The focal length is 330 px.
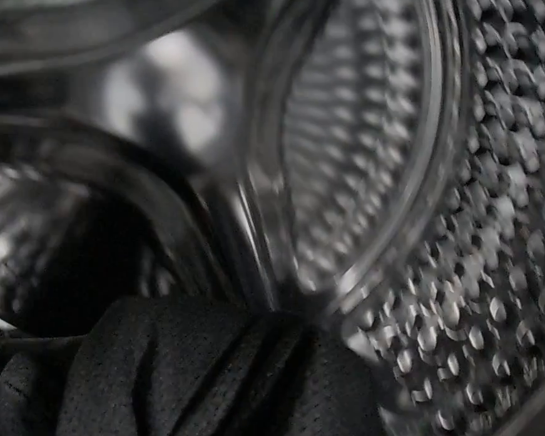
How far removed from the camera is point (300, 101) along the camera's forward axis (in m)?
0.216

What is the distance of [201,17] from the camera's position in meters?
0.168

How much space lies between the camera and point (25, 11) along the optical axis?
132mm

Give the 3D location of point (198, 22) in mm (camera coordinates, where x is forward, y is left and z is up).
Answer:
(169, 35, 112)

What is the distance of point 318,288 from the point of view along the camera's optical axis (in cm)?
29.3

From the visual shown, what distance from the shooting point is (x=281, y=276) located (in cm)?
27.5

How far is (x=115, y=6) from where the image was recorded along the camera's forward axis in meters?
0.148

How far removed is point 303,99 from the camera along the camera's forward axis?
21.7 centimetres

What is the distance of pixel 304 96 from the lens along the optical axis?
217 millimetres

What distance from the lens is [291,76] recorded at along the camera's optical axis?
209 mm
